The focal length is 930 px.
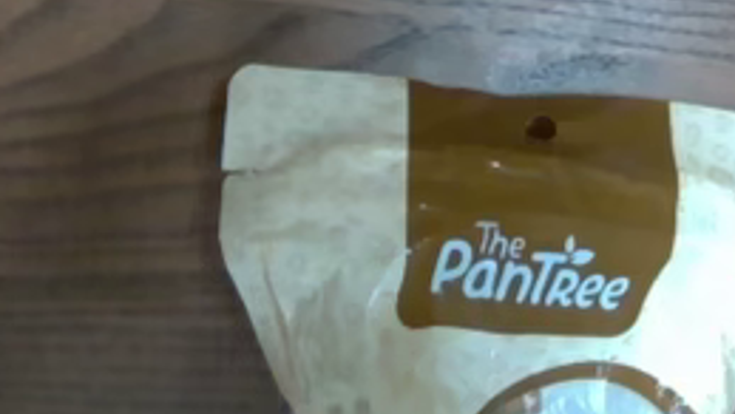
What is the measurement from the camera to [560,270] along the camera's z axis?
8.74 inches

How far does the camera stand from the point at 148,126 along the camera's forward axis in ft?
0.815

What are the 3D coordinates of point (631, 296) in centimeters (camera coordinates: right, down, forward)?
(6.7, 2.3, 23.3)

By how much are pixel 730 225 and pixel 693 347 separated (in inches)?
1.36

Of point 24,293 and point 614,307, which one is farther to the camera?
point 24,293

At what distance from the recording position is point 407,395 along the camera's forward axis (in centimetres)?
21.5

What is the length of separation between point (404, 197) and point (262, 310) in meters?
0.044

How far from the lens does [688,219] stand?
23.1cm

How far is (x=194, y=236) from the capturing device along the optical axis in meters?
0.252

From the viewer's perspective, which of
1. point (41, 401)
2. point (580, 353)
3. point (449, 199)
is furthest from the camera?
point (41, 401)

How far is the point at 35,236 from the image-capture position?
0.252 metres

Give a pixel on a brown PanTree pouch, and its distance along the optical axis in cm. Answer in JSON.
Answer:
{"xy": [526, 344], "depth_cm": 22.8}

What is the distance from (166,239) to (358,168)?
0.066 metres

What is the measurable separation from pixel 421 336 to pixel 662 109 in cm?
8.8

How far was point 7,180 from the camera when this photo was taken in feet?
0.819

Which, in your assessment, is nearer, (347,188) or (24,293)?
(347,188)

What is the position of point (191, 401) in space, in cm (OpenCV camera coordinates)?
(-4.9, 5.4, 25.8)

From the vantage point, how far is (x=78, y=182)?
0.250m
